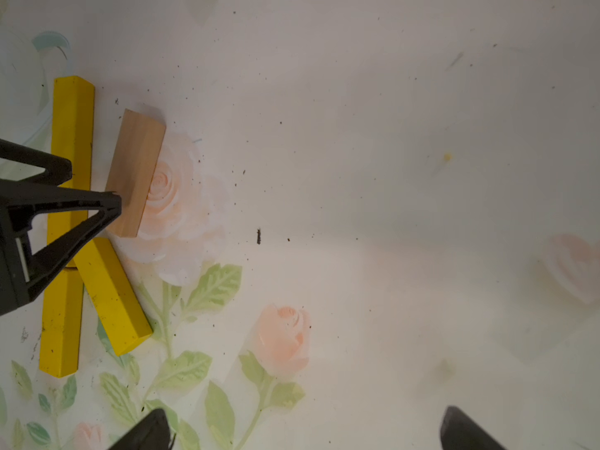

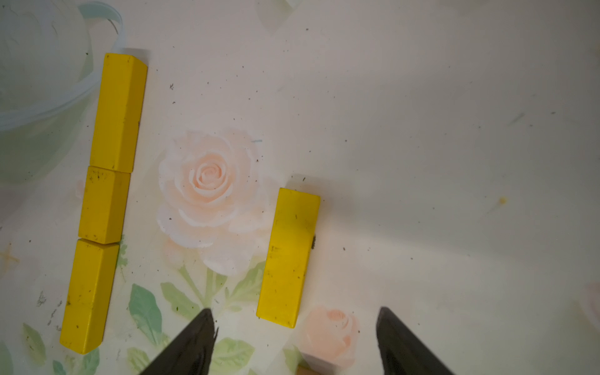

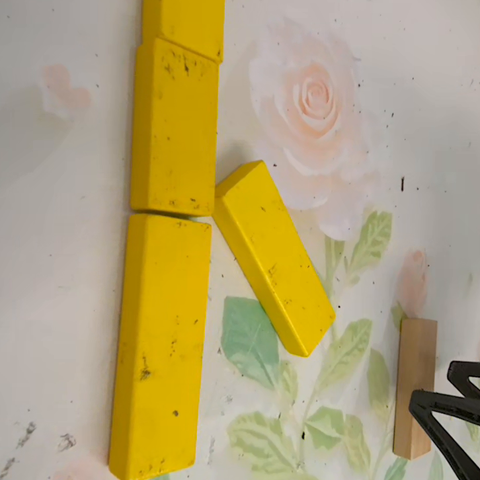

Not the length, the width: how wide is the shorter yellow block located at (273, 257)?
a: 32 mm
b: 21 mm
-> a
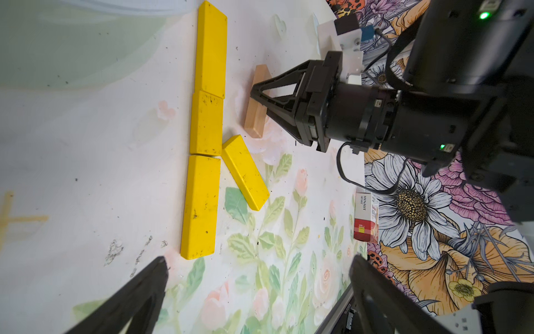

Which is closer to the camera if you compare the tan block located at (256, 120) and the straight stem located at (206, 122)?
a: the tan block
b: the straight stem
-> b
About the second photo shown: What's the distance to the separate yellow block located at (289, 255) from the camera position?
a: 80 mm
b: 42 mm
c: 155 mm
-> c
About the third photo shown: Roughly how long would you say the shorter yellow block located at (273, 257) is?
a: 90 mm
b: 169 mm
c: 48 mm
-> a
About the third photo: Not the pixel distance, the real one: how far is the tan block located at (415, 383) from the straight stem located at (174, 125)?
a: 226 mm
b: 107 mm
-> a
